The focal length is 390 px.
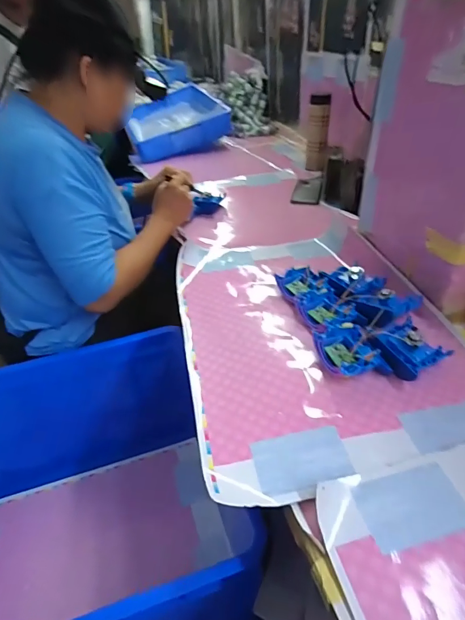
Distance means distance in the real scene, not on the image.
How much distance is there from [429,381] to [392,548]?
0.795 feet

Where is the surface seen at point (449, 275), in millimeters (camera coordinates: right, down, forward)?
(319, -50, 571)

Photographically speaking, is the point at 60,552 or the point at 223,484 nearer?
the point at 223,484

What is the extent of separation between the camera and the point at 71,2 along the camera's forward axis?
0.69 metres

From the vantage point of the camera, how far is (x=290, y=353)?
0.59 metres

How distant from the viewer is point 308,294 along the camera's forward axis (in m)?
0.66

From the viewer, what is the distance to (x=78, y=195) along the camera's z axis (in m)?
0.72

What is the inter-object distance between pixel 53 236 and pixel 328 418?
1.923ft

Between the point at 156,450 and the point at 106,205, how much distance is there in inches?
22.59

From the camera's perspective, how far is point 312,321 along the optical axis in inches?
24.72

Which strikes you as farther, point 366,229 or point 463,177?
point 366,229

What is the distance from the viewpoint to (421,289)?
62.8 centimetres

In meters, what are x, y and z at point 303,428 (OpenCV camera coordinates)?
(0.089, 0.148, 0.489)

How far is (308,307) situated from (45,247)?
19.67 inches

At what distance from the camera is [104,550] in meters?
0.83

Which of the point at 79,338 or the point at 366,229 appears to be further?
the point at 79,338

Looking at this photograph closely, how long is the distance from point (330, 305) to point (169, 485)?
0.57 metres

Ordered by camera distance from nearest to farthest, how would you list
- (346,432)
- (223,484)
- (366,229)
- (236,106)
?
(223,484) < (346,432) < (366,229) < (236,106)

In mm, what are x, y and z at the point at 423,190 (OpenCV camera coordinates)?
(290, -181, 589)

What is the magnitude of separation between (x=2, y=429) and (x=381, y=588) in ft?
2.56

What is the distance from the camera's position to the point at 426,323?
2.040ft

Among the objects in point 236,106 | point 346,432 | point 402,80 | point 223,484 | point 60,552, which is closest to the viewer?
point 223,484

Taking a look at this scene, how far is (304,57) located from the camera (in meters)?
1.33
